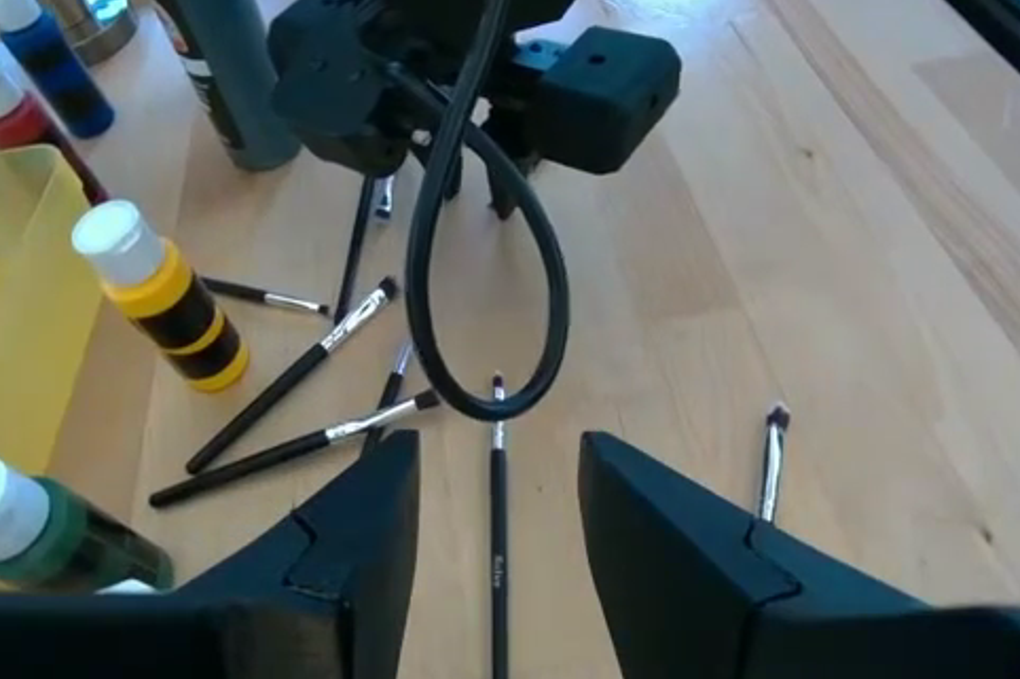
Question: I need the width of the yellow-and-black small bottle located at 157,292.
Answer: 31 mm

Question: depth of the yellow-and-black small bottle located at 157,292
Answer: 272 mm

